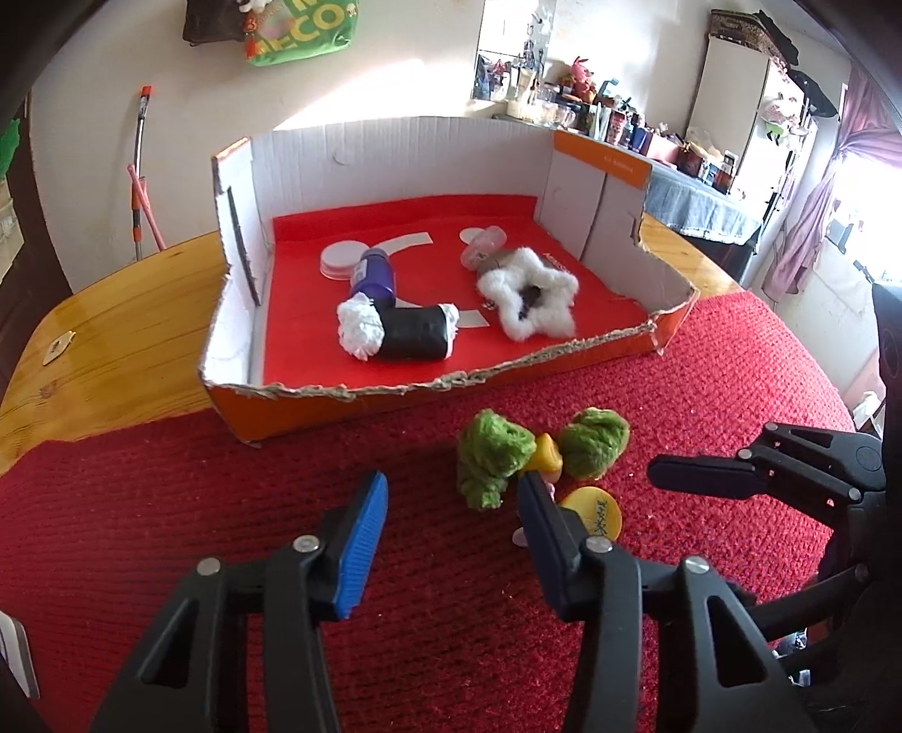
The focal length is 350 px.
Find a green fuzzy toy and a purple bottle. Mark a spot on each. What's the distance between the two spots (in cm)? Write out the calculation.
Green fuzzy toy: at (493, 446), depth ≈ 12.3 cm
Purple bottle: at (374, 276), depth ≈ 18.7 cm
Offset across the image ≈ 10.5 cm
Depth offset = 18.7 - 12.3 = 6.4 cm
Straight-line distance = √(offset across the image² + depth offset²) = √(10.5² + 6.4²) = 12.3 cm
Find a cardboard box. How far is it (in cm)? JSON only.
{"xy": [587, 189], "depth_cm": 24.4}
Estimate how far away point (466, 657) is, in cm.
9.8
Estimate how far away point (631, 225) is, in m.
0.21
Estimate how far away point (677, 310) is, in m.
0.16
